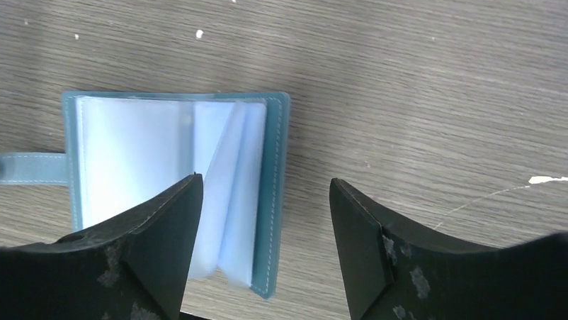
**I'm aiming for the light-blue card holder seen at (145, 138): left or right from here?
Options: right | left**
left

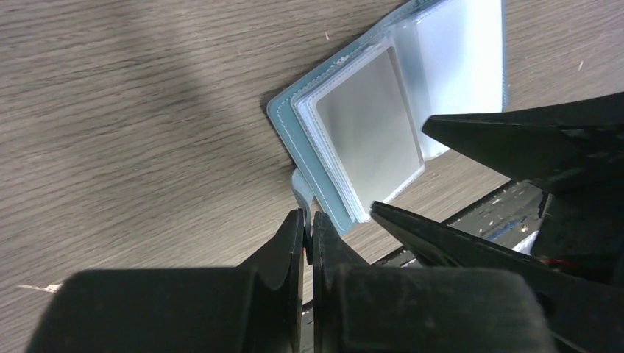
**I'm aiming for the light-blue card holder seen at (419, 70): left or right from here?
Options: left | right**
right

